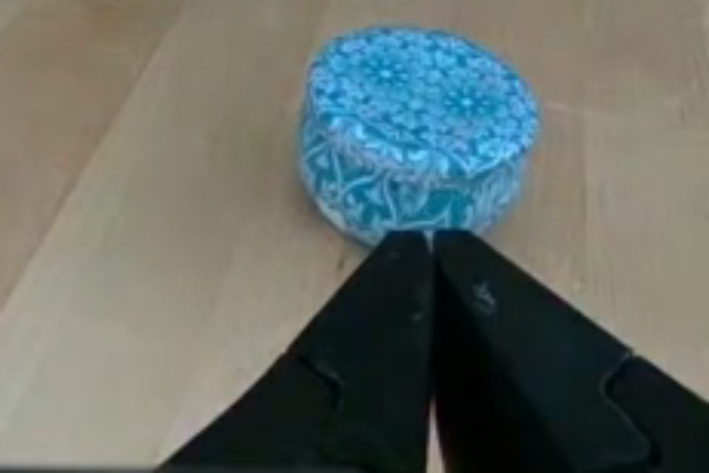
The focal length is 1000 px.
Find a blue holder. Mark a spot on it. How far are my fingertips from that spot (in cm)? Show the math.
Where the fingertips would meet: at (423, 274), depth ≈ 11.0 cm
Blue holder: at (412, 136), depth ≈ 24.8 cm
Ahead = object depth − fingertip depth = 24.8 − 11.0 = 13.8 cm
Right of the fingertips ≈ 1.0 cm
Down from the fingertips ≈ -1.0 cm
Straight-line distance = √(ahead² + right² + down²) = √(13.8² + 1.0² + (-1.0)²) = 13.9 cm
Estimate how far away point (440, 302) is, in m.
0.087
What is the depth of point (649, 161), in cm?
31.7
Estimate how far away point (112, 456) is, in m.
0.209
